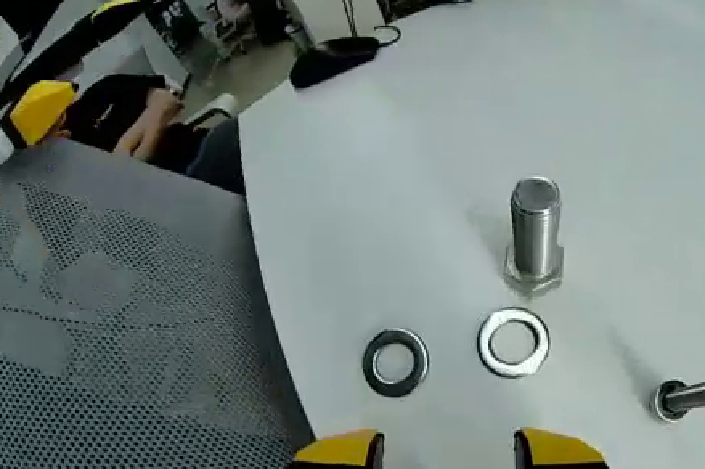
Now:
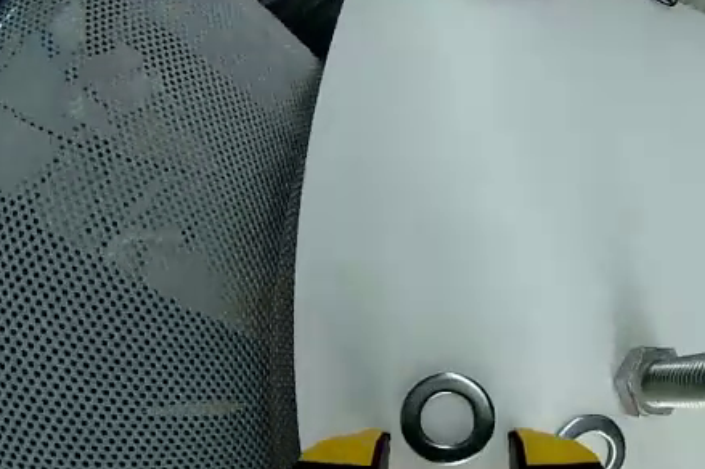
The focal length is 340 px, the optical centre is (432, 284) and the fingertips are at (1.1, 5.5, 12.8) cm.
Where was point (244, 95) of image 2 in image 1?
[202, 249]
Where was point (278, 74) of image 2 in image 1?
[218, 226]
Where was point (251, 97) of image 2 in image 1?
[208, 248]
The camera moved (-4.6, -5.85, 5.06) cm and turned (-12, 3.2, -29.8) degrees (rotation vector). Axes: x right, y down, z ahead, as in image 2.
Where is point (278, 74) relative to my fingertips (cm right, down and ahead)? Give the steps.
In image 1: (218, 226)
Lens distortion: too large to triangulate
Depth ≈ 15.5 cm
Right of the camera ≈ -8.9 cm
Down from the camera ≈ -12.2 cm
Offset = (right, down, depth) − fingertips = (-8.9, -12.2, 15.5) − (1.1, 5.5, 12.8) = (-10.0, -17.7, 2.7) cm
Between the fingers? no
